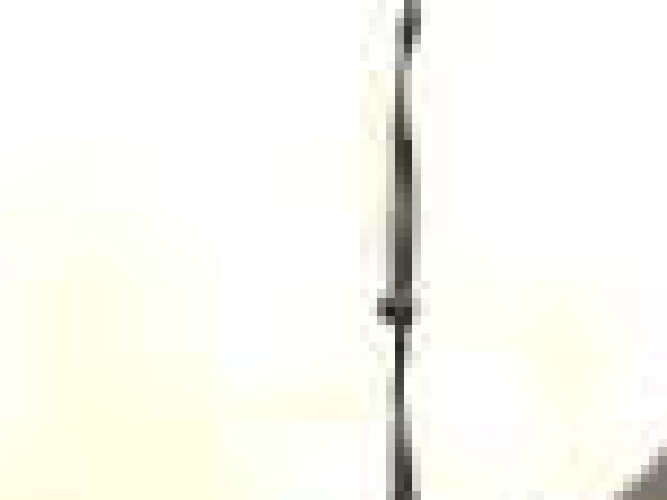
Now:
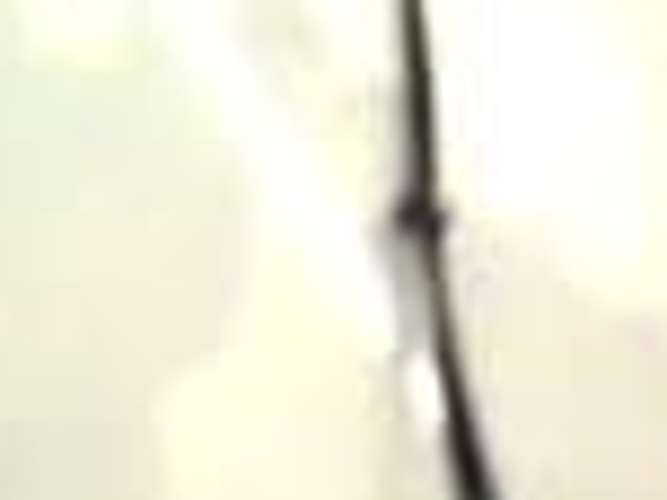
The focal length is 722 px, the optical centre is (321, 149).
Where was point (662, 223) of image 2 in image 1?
[496, 246]
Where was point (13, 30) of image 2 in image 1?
[34, 87]
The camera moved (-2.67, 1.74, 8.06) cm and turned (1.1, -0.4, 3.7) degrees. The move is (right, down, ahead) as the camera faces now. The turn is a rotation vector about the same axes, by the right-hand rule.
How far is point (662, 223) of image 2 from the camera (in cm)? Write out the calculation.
Same point in image 1: (496, 246)
Lens distortion: too large to triangulate
Depth by eye ≈ 19.6 cm
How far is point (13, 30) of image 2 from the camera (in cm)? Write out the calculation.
Same point in image 1: (34, 87)
Lens distortion: too large to triangulate
Depth by eye ≈ 15.7 cm
